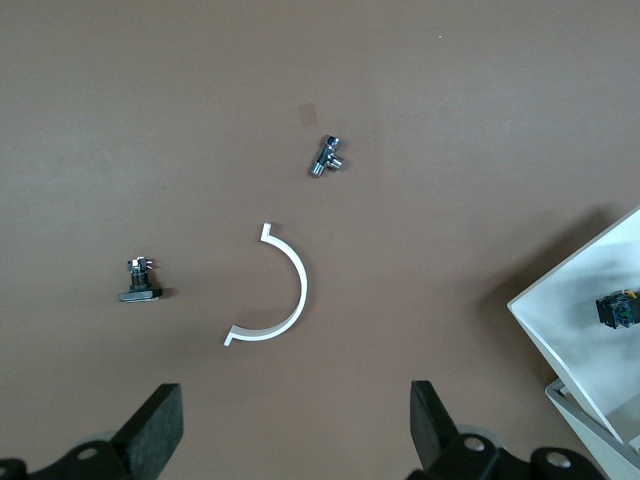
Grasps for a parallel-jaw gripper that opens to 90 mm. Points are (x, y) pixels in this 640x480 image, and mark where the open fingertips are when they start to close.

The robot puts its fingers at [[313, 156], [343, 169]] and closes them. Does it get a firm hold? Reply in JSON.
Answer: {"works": true}

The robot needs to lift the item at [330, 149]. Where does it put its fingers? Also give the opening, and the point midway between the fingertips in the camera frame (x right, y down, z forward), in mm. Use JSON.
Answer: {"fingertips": [[312, 150], [347, 167]], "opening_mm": 56, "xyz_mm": [10, -123, 558]}

